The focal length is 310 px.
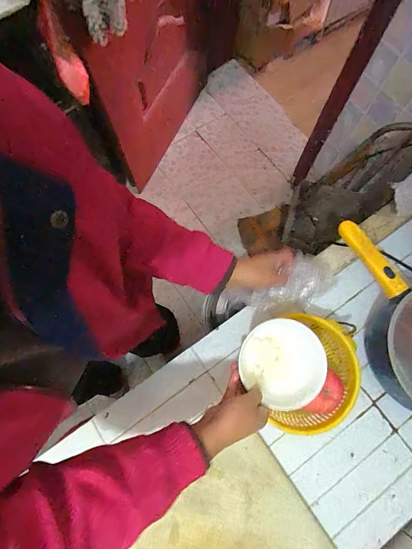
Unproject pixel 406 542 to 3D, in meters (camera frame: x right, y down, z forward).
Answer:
(0.345, 0.462, 0.527)

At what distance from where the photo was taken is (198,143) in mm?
1635

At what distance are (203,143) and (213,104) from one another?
24.1 centimetres

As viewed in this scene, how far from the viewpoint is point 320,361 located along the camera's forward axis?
0.49m

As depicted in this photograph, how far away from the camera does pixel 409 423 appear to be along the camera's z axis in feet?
1.94

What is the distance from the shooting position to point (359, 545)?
0.54 meters

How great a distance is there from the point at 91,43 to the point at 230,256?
75.1 centimetres

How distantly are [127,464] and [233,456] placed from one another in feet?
0.92

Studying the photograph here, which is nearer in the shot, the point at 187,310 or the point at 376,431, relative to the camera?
the point at 376,431

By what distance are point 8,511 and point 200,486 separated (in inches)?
14.23

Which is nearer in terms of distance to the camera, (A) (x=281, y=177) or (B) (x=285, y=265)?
(B) (x=285, y=265)

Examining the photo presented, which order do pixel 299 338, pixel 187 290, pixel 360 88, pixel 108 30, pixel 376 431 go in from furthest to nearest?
pixel 187 290, pixel 360 88, pixel 108 30, pixel 376 431, pixel 299 338

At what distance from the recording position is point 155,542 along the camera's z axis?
1.740 feet

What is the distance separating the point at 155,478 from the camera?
0.35m

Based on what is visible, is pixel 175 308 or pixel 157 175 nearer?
pixel 175 308

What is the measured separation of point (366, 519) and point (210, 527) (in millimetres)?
283

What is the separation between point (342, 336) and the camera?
0.56 m

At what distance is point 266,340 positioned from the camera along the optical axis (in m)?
0.52

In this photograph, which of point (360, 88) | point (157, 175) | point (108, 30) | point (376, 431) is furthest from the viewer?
point (157, 175)

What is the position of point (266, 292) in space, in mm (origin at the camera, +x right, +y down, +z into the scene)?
(108, 33, 540)

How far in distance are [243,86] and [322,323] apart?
1581 millimetres

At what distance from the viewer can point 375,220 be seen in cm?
74.1

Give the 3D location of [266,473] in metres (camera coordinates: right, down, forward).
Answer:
(0.111, 0.368, 0.563)
